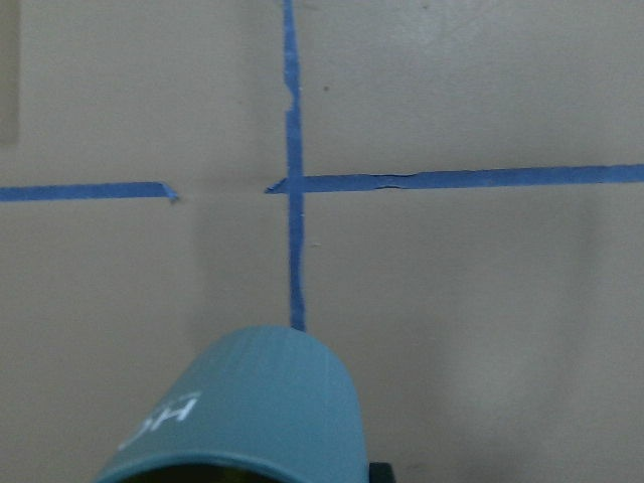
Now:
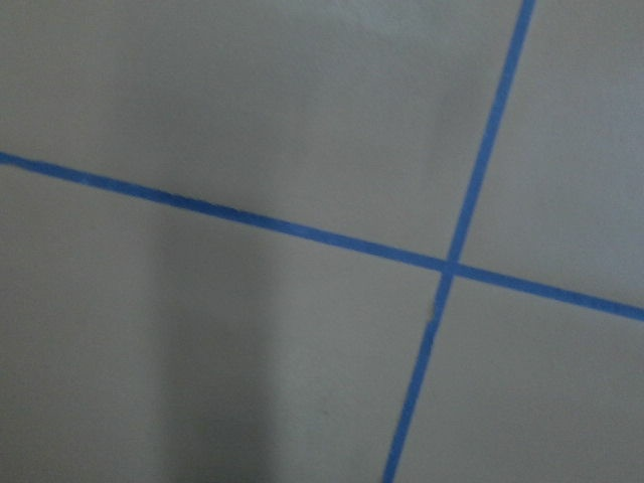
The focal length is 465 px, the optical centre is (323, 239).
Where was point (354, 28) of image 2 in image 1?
out of view
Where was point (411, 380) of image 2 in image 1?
out of view
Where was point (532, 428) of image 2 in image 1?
out of view
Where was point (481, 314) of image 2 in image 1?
out of view
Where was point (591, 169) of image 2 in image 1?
out of view
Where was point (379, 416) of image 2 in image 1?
out of view
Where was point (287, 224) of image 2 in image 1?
out of view
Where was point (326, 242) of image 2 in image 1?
out of view
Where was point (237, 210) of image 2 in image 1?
out of view
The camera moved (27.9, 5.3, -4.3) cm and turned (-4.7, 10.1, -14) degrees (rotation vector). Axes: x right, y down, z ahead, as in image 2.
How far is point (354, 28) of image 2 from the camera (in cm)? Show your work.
Match in image 1: out of view, so can't triangulate
Estimated depth: about 32.3 cm
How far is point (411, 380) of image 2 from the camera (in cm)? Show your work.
Match in image 1: out of view, so can't triangulate
Estimated depth: about 34.6 cm
